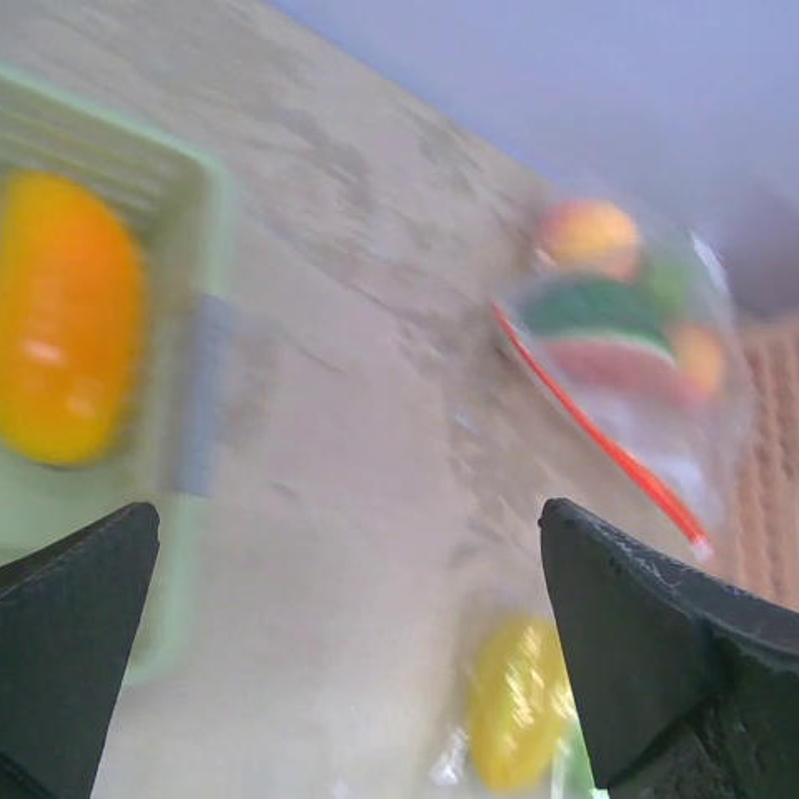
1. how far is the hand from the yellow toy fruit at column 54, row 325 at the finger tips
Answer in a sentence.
It measures 16.1 cm.
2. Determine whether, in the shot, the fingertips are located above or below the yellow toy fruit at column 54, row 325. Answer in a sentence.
The fingertips appear below the yellow toy fruit at column 54, row 325 in the shot.
